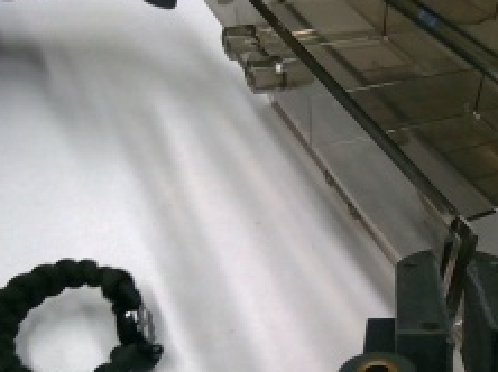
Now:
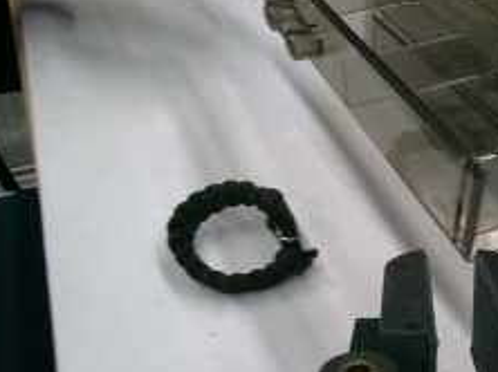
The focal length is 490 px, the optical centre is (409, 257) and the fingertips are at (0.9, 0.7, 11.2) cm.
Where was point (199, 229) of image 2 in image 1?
[32, 314]
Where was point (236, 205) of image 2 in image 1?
[78, 285]
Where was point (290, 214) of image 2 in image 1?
[139, 298]
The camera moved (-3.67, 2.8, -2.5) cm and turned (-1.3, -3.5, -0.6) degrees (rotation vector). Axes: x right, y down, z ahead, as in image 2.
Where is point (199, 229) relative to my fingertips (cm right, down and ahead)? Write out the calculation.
In image 1: (32, 314)
Lens distortion: small
With the camera's turn undone = (32, 314) rotated by (1.3, 3.5, 0.6) degrees = (78, 297)
Parallax in x = 78 - 199 = -121 px
Pixels from centre = 78 - 409 = -331 px
Depth = (focal length * move right - pixels from centre * move ahead) / parallax = (490 * (-3.67) - (-331) * (-2.5)) / (-121) = (-1798.3 - 827.5) / (-121) = -2625.8 / (-121) = 21.7 cm
Right of the camera = (x - centre x) * depth / focal length = (199 - 409) * 21.7 / 490 = -9.3 cm
Down from the camera = (y - centre y) * depth / focal length = (229 - 257) * 21.7 / 490 = -1.2 cm
Offset = (right, down, depth) - fingertips = (-9.3, -1.2, 21.7) - (0.9, 0.7, 11.2) = (-10.2, -1.9, 10.5) cm
Is that point where the fingertips would close? no
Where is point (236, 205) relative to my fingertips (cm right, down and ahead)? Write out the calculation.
In image 1: (78, 285)
Lens distortion: small
With the camera's turn undone = (78, 285) rotated by (1.3, 3.5, 0.6) degrees = (120, 270)
Parallax in x = 120 - 236 = -116 px
Pixels from centre = 120 - 409 = -289 px
Depth = (focal length * move right - pixels from centre * move ahead) / parallax = (490 * (-3.67) - (-289) * (-2.5)) / (-116) = (-1798.3 - 722.5) / (-116) = -2520.8 / (-116) = 21.7 cm
Right of the camera = (x - centre x) * depth / focal length = (236 - 409) * 21.7 / 490 = -7.7 cm
Down from the camera = (y - centre y) * depth / focal length = (205 - 257) * 21.7 / 490 = -2.3 cm
Offset = (right, down, depth) - fingertips = (-7.7, -2.3, 21.7) - (0.9, 0.7, 11.2) = (-8.6, -3.0, 10.5) cm
Is that point where the fingertips would close? no
